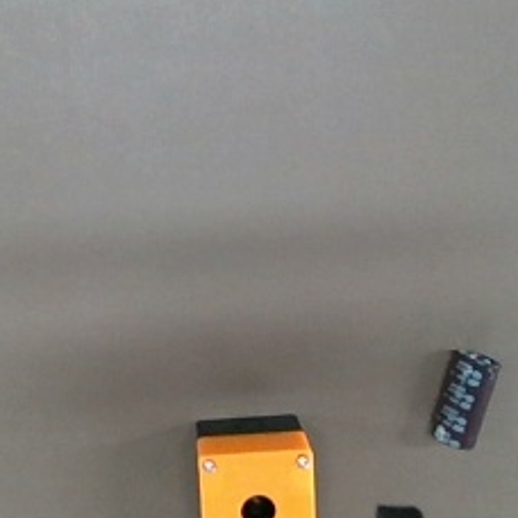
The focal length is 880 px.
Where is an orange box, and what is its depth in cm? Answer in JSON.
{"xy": [255, 460], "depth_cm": 55.1}
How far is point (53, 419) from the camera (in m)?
0.608
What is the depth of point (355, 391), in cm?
60.9
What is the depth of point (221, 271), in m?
0.596
